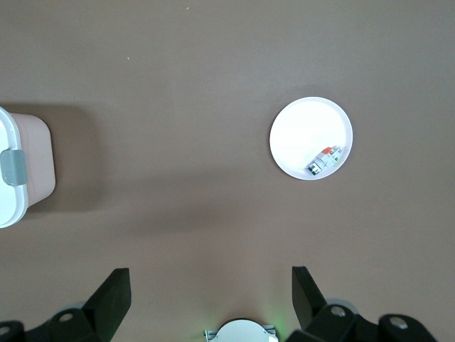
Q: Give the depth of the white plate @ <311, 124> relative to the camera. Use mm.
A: 618 mm, roughly.
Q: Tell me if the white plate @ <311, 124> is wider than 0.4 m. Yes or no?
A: No.
